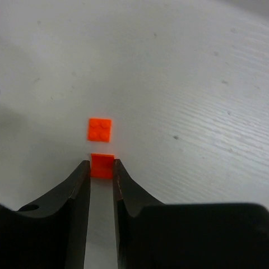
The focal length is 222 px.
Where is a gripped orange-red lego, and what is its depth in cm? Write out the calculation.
Position in the image: (102, 166)
Opposite edges: (100, 178), (102, 154)
Size in the image = √((102 - 100)² + (178 - 154)²) = 24 px
Real size ≈ 1.7 cm
Depth = focal length × real size / size in the image = 222 × 1.7 / 24 = 15.7 cm
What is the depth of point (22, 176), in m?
0.165
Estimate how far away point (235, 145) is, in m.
0.143
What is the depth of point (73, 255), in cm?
7.4
